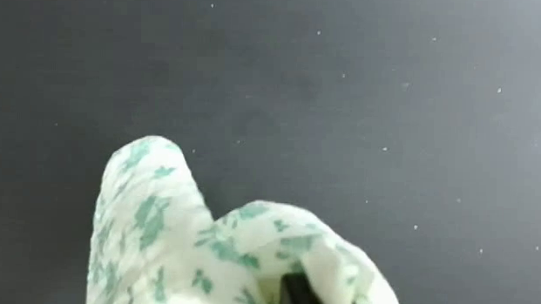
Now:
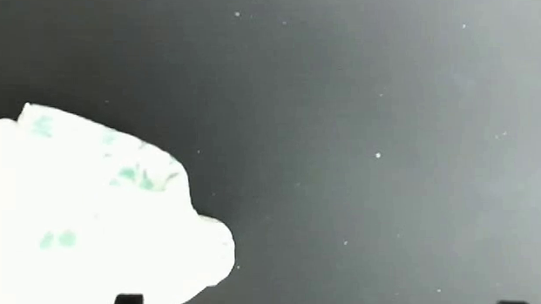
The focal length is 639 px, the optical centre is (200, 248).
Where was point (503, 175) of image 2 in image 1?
out of view
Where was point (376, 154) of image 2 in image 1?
out of view
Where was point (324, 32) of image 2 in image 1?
out of view
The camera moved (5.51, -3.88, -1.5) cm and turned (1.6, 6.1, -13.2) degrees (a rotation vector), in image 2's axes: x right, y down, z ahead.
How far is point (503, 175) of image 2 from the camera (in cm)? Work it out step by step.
Same point in image 1: out of view, so can't triangulate
Depth ≈ 39.3 cm
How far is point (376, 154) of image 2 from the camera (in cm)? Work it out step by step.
Same point in image 1: out of view, so can't triangulate
Depth ≈ 39.7 cm
